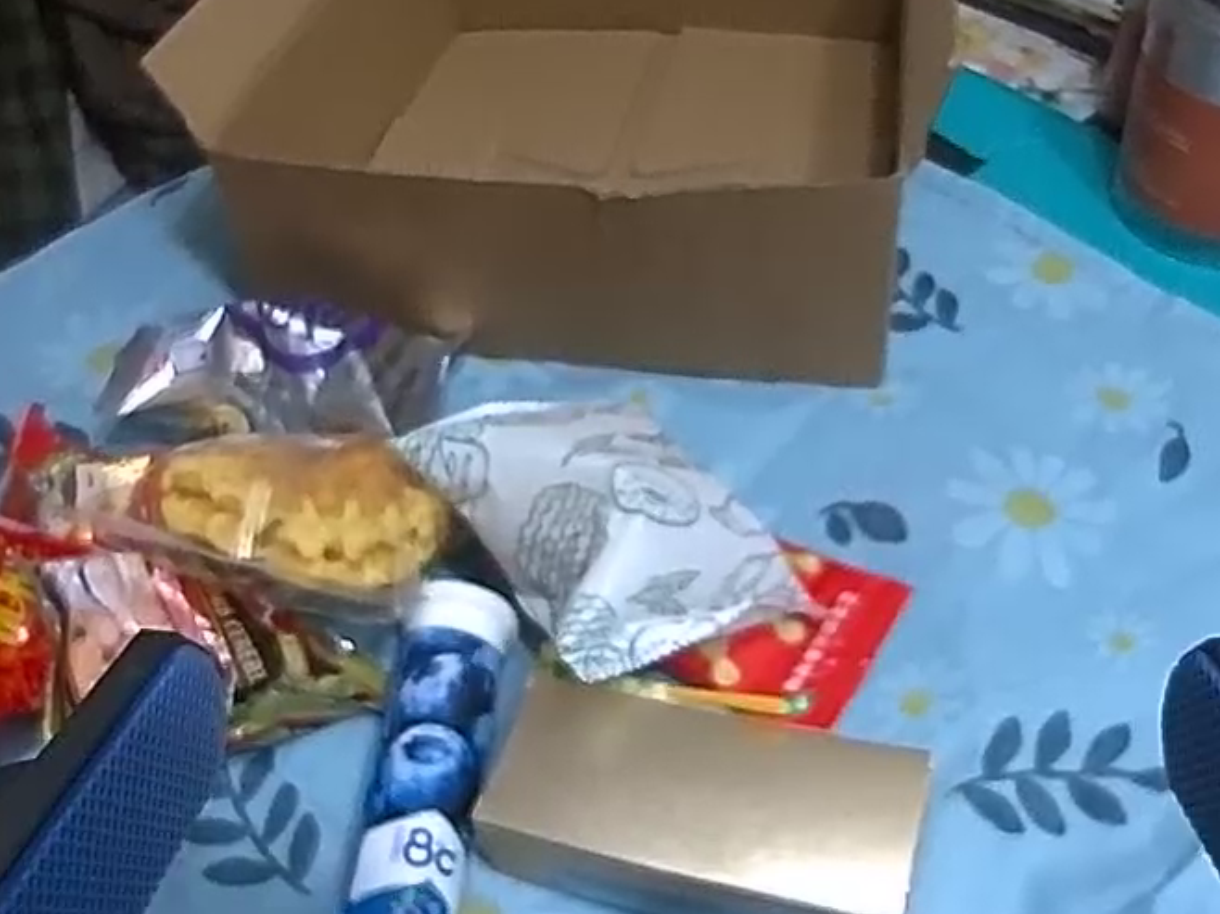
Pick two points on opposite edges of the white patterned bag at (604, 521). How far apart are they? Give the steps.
True size: about 6.0 cm
Edge pixels: (510, 592), (690, 458)
Size in pixels = sqrt((690 - 510)^2 + (592 - 458)^2) = 224 px
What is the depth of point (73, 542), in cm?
30.3
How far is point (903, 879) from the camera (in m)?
0.22
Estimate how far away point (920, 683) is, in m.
0.29
